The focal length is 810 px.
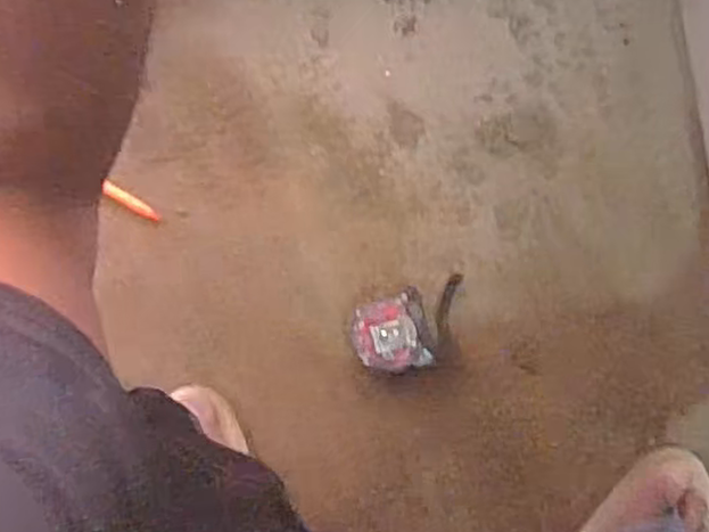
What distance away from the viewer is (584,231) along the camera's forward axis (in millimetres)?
684

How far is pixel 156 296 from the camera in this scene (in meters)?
0.676

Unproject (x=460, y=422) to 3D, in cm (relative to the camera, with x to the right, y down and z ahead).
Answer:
(9.1, 13.5, 69.0)

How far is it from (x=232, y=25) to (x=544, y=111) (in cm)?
26.0

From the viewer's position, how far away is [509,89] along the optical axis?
0.678m

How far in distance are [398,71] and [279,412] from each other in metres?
0.299

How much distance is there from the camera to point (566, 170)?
0.681m

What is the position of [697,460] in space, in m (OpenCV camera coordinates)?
(0.295, 0.168, 0.676)

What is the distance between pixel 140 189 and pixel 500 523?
0.414 meters

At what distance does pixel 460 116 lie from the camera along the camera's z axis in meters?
0.680

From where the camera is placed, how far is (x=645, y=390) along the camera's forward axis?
0.692 m

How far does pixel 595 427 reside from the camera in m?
0.691

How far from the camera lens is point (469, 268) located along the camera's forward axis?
680 millimetres

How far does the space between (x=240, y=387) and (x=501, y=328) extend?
0.741 feet

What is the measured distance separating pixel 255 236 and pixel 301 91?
0.402ft

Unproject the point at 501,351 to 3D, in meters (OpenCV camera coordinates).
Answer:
(0.126, 0.073, 0.687)

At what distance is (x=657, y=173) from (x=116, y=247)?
0.451 meters

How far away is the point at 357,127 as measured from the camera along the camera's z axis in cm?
67.6
